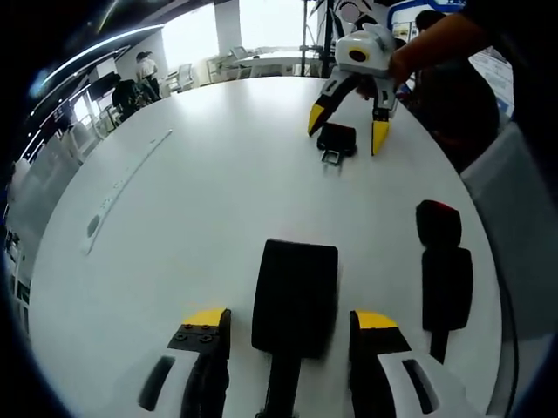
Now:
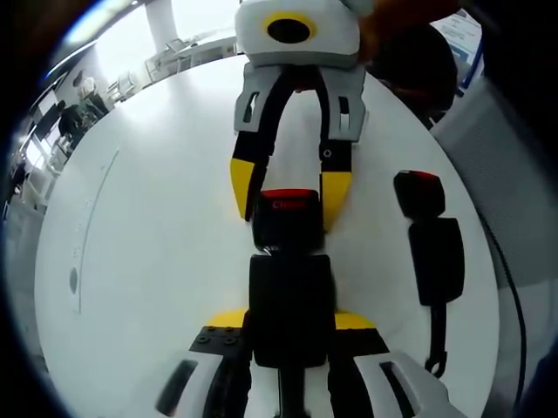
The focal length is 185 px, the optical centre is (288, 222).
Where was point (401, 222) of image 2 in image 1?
[417, 249]
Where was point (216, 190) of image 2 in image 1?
[256, 183]
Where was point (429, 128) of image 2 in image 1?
[459, 172]
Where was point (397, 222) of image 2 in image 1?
[413, 247]
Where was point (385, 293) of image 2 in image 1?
[391, 309]
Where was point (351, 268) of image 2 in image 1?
[363, 278]
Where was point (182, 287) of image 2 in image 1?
[199, 257]
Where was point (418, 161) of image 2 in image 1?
[443, 198]
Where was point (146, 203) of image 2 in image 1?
[188, 180]
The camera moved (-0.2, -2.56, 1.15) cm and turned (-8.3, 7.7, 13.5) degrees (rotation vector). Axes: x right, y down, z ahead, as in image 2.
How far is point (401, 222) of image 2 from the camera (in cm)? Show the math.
In image 1: (417, 249)
Lens distortion: too large to triangulate
Depth ≈ 15.4 cm
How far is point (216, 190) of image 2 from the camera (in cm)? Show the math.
In image 1: (256, 183)
Lens distortion: small
With the camera's turn undone = (256, 183) rotated by (8.3, -7.7, -13.5) degrees = (216, 165)
Disparity in y = 165 − 190 = -25 px
Pixels from centre = 165 − 222 = -57 px
Depth = (focal length × move down − pixels from centre × move ahead) / disparity = (185 × (-2.56) − (-57) × 1.15) / (-25) = (-473.6 − (-65.55)) / (-25) = -408.05 / (-25) = 16.3 cm
